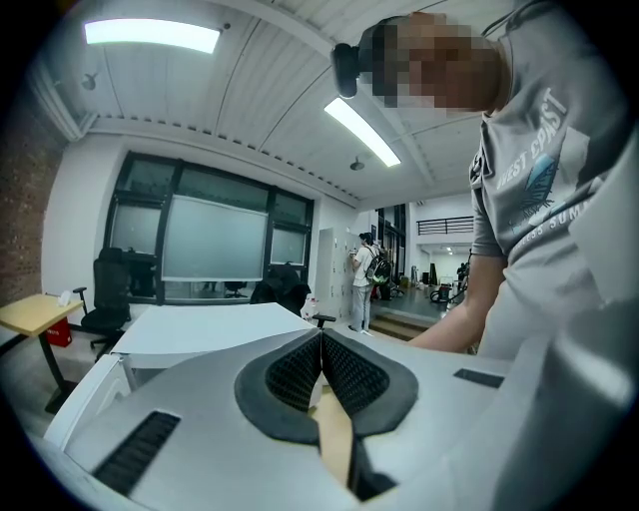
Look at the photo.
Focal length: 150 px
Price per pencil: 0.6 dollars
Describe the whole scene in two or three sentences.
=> A wide, round view shows a bright indoor room with white walls, dark-framed windows and long ceiling lights. A person in a grey printed T-shirt leans in from the right, and another person with a backpack stands in the background. Black gripper jaws are in the foreground, with tables and a black office chair on the left.
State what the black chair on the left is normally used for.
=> Sitting on
Work out how far point (452, 272) is from the camera's viewpoint.
=> 3.99 metres
farther from camera: point (292, 234) or point (432, 237)?
=> point (432, 237)
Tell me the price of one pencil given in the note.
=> One pencil costs 0.6 dollars.
The person near (364, 279) — depth?
=> 2.46 metres
What's the depth to point (303, 161)?
=> 2.27 metres
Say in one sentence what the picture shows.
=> The picture shows a fisheye view from a gripper in an office-like room, with a person in a grey T-shirt close by on the right and another person farther back.
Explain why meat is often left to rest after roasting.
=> Resting lets the juices settle back through the meat so that it stays moist when cut.
